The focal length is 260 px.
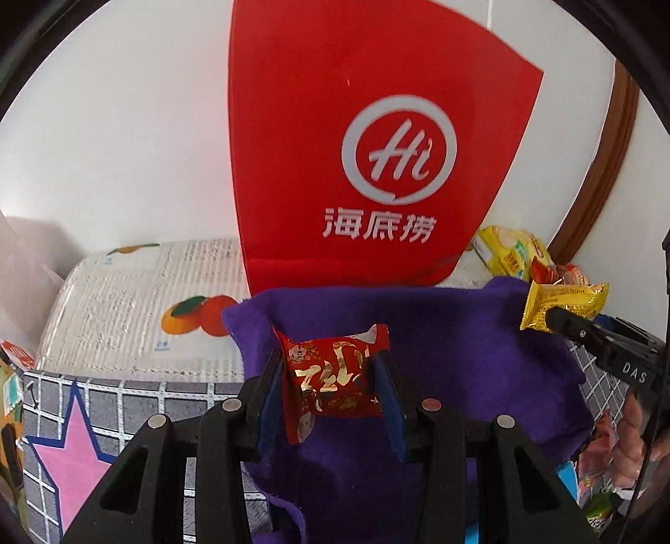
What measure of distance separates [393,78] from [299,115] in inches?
2.42

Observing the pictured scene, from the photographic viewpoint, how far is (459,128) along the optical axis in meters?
0.136

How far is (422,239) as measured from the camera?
0.218 metres

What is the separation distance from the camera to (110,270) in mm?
237

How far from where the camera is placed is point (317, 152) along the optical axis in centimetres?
14.7

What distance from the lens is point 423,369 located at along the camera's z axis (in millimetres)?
215

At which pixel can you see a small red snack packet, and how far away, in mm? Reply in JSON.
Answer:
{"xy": [335, 377], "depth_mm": 104}

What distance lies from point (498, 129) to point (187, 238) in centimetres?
35.5

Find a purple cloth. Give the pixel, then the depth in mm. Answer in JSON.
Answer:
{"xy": [461, 356], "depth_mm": 228}

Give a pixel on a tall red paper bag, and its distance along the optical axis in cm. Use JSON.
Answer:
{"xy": [369, 147], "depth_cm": 14.6}

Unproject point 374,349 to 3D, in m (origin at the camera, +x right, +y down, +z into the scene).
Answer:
(0.020, 0.027, 0.116)

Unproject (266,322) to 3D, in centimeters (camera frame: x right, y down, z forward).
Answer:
(-4.9, 2.4, 19.1)

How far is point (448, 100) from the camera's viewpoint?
0.119 metres

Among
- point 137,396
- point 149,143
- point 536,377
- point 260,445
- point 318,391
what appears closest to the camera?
point 260,445

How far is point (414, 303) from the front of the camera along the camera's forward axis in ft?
0.765

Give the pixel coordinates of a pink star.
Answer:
(80, 460)

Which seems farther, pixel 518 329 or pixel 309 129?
pixel 518 329

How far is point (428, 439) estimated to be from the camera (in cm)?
6.2

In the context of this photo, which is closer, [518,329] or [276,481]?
[276,481]

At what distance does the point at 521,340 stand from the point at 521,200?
0.921 feet

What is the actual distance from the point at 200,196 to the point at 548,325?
37.2 centimetres
